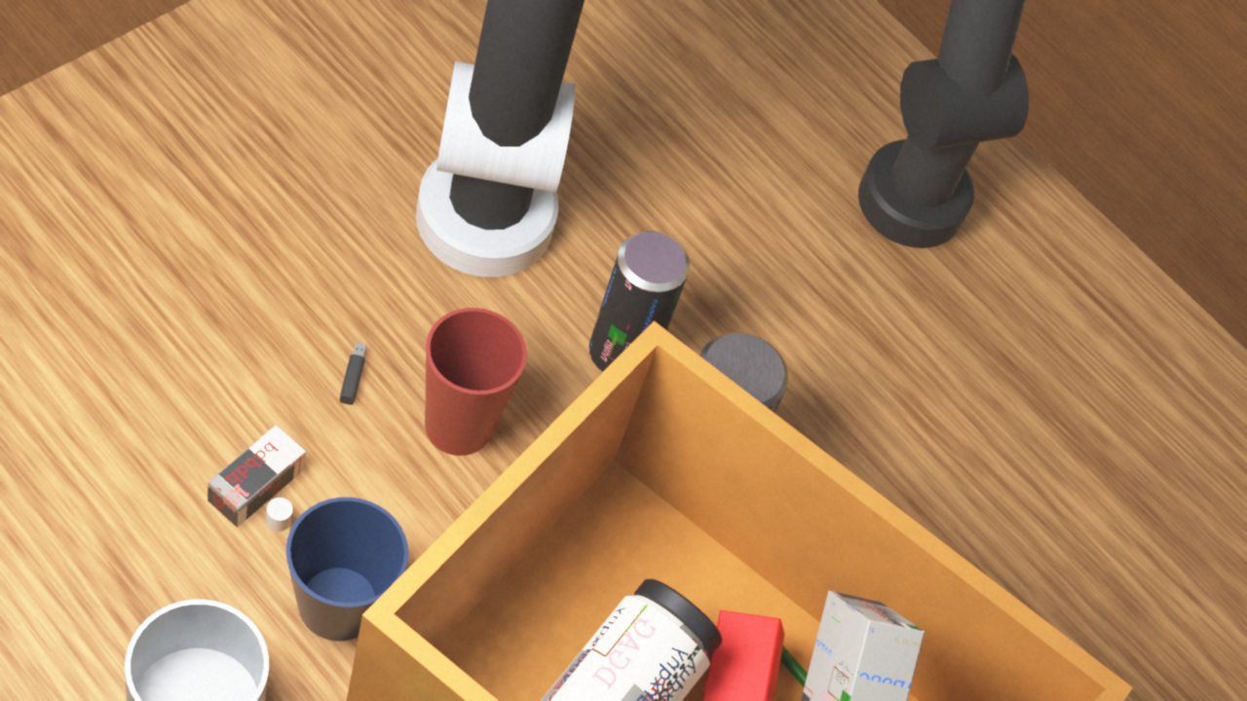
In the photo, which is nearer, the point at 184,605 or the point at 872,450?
the point at 184,605

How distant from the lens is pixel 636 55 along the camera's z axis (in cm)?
181.6

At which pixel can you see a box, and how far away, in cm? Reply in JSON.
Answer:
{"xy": [256, 476], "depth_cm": 151.1}

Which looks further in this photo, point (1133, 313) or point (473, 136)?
point (1133, 313)

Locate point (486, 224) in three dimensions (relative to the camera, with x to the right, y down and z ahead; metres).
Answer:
(-0.105, -0.097, 1.645)

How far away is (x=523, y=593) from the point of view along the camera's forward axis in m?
1.532

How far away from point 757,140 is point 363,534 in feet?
1.716

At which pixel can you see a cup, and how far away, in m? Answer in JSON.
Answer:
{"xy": [343, 563], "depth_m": 1.510}

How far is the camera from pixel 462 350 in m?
1.558

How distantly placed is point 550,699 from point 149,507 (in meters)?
0.325

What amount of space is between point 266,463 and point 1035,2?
5.376 ft

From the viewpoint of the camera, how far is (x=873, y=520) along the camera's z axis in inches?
56.40

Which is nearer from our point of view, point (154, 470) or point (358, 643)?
point (358, 643)

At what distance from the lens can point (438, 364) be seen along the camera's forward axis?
1554mm

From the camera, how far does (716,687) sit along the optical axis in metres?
1.480

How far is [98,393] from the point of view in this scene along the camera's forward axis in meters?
1.556

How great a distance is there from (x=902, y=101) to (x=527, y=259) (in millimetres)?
319

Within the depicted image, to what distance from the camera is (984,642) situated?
144.2 cm

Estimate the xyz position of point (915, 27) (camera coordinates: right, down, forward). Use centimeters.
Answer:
(37.9, -41.9, 277.8)
